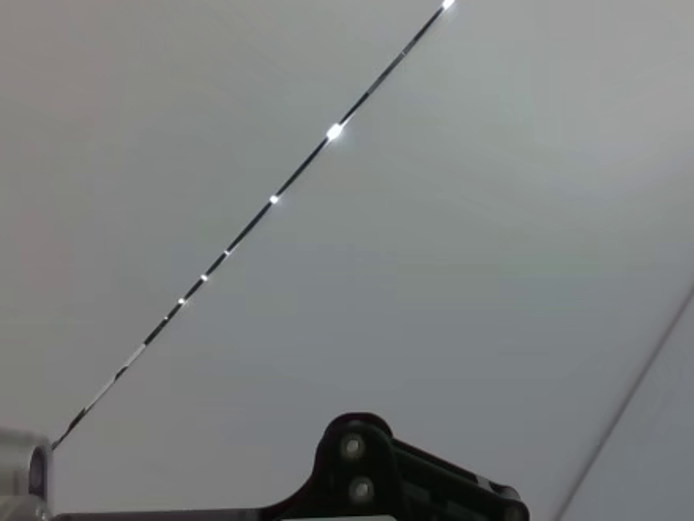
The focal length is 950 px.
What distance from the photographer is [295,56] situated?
2.630ft

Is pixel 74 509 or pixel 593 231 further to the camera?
pixel 593 231

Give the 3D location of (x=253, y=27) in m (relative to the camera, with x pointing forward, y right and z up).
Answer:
(0.791, -0.078, 0.193)

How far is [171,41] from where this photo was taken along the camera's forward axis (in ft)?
2.520

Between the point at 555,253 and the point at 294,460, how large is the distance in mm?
297

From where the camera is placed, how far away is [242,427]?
76.3 cm

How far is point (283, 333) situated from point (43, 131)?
239mm

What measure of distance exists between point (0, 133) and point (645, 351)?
1.904ft

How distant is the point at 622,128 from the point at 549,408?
0.889ft

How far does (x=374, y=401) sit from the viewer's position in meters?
0.799

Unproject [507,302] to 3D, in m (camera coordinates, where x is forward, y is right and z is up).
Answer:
(0.842, 0.142, -0.037)

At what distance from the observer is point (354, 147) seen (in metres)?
0.813

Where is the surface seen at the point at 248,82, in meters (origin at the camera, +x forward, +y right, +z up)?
(0.787, -0.081, 0.146)

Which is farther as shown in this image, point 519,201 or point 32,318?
point 519,201

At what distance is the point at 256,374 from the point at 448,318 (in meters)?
0.174

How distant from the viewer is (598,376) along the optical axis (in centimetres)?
86.1

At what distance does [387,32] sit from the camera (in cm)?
82.7

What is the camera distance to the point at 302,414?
78.0 cm

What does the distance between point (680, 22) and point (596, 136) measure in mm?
152

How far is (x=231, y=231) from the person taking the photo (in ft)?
2.536

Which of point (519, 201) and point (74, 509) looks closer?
point (74, 509)
